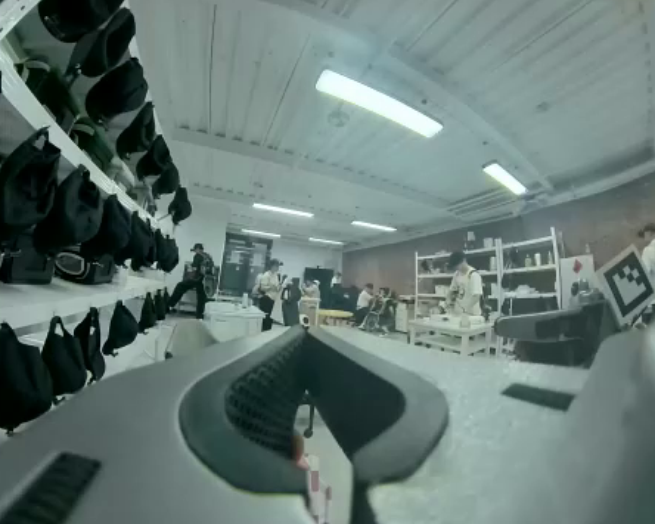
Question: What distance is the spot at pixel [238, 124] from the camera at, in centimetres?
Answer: 211.8 centimetres

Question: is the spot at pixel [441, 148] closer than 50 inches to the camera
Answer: nope

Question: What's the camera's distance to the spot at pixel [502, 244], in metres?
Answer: 3.441 metres

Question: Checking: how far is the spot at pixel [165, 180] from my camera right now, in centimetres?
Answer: 101.8 centimetres

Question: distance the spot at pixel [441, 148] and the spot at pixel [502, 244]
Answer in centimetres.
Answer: 222.7 centimetres

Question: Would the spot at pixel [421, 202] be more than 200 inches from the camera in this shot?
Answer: nope

